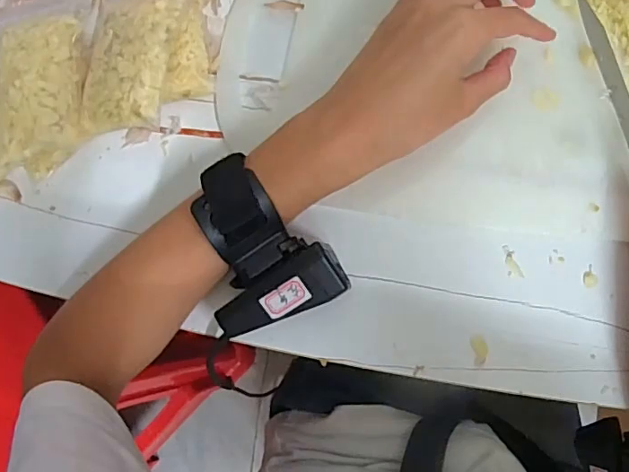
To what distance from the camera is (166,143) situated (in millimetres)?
342

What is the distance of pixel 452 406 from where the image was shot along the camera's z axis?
1.425ft

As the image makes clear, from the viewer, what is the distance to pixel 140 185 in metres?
0.340

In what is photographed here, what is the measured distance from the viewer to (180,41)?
1.082ft

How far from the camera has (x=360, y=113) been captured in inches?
10.33

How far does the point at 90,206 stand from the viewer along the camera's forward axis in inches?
13.63

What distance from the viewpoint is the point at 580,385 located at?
28.9 cm

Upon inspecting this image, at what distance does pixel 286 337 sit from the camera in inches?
12.43

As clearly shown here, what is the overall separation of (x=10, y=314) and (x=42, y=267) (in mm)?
300

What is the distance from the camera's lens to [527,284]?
300 millimetres

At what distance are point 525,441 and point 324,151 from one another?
0.993 feet

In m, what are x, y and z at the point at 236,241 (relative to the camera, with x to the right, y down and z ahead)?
(-0.038, 0.002, 0.265)

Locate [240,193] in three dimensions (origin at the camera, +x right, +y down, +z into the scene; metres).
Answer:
(-0.035, -0.020, 0.259)

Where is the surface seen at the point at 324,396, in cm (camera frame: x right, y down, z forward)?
(0.5, 12.8, 43.3)
